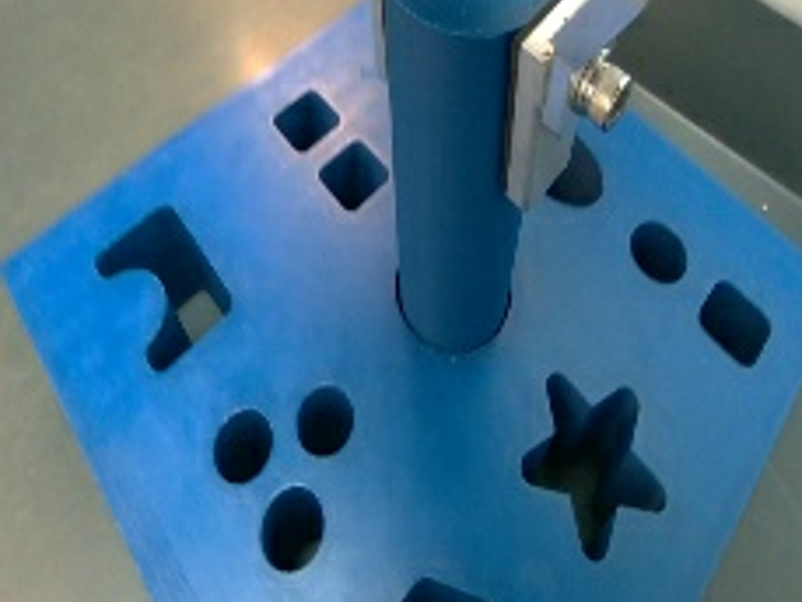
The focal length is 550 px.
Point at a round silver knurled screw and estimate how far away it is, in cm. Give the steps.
Position in the image: (600, 92)
Edges: (576, 75), (622, 107)
Size in the image = √((622 − 576)² + (107 − 75)²) = 56 px
True size ≈ 1.0 cm
Distance from the camera = focal length × true size / size in the image = 550 × 1.0 / 56 = 9.8 cm
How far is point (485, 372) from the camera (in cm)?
18.8
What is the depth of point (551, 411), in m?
0.202
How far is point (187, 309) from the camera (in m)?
0.248
